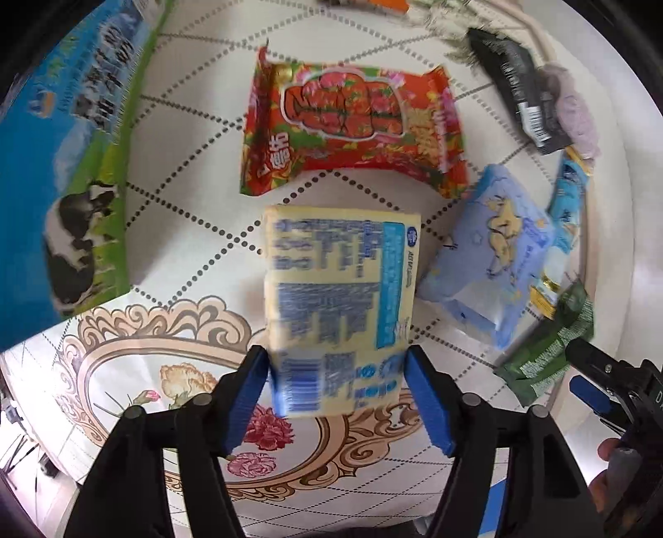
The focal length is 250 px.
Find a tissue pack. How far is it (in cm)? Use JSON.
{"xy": [493, 257], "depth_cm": 10.8}
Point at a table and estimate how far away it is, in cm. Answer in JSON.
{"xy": [199, 232], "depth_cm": 11.4}
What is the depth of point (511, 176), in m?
0.107
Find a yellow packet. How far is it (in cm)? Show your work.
Pixel: (338, 290)
Endpoints: (264, 310), (410, 318)
Apparent span = √((410 - 264)² + (318 - 310)²) = 146 px
Actual span ≈ 5.5 cm
Distance = focal length · actual span / apparent span = 250 · 5.5 / 146 = 9.4 cm
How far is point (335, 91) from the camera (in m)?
0.086
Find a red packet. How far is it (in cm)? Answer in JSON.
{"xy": [352, 128], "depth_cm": 9.0}
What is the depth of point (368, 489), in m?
0.175
